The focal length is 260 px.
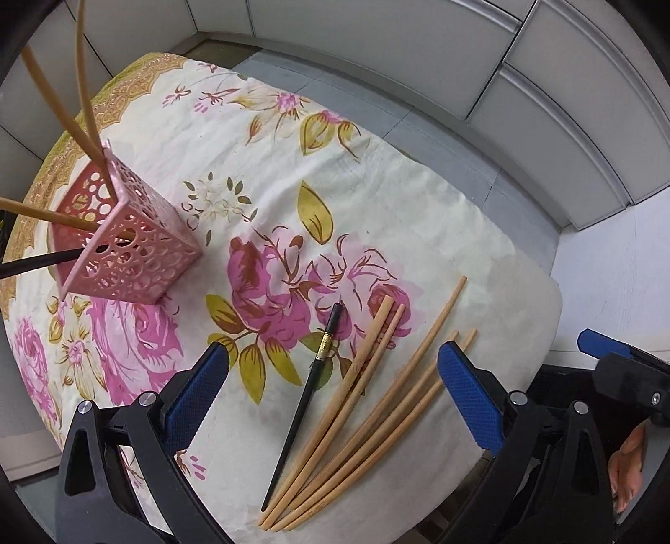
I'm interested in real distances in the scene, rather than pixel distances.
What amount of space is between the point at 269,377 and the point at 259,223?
11.6cm

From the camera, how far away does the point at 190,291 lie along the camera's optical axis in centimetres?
18.5

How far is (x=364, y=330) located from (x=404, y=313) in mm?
32

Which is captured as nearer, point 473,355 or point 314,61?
point 473,355

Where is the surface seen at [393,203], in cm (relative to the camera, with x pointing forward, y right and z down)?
(19.7, 4.6, -5.6)

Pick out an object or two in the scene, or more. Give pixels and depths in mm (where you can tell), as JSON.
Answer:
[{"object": "floral tabletop", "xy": [419, 209], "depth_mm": 197}, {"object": "pink holder", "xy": [134, 255], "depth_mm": 126}, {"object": "loose wooden chopsticks", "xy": [369, 414], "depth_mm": 169}, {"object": "cabinet fronts", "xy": [545, 83]}]

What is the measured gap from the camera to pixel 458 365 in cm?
9.3

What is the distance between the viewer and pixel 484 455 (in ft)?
0.53

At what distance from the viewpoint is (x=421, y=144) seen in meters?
0.58

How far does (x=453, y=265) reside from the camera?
0.19 meters

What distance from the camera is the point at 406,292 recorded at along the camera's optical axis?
185 mm

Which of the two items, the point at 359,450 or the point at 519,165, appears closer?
the point at 359,450

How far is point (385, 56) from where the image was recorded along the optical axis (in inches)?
17.90

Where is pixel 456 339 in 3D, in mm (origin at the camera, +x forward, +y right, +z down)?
(178, 93, 50)

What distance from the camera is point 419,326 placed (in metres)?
0.18

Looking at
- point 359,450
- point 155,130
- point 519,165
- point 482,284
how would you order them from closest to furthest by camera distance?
1. point 359,450
2. point 482,284
3. point 155,130
4. point 519,165

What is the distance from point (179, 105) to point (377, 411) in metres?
0.38

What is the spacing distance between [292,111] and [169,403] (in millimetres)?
254
